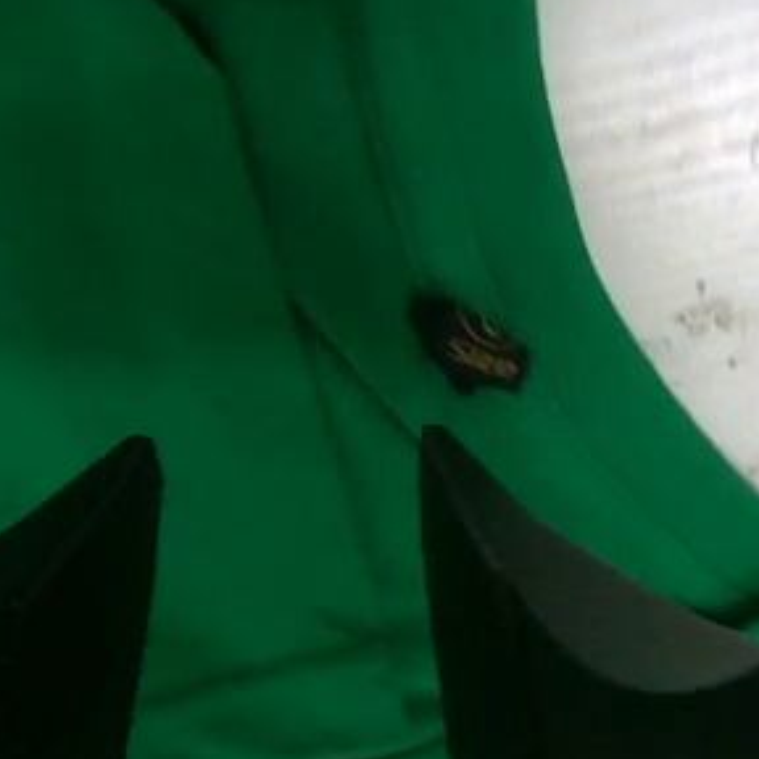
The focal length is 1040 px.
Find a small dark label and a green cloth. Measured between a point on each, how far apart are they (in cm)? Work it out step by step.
Small dark label: pixel (478, 357), depth ≈ 16.2 cm
Green cloth: pixel (3, 75), depth ≈ 14.4 cm
Difference in the image plane ≈ 8.0 cm
Depth difference = 16.2 - 14.4 = 1.8 cm
Total distance = sqrt(difference in the image plane^2 + depth difference^2) = sqrt(8.0^2 + 1.8^2) = 8.2 cm
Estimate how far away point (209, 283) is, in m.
0.159
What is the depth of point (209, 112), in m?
0.145
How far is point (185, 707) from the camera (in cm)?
20.7
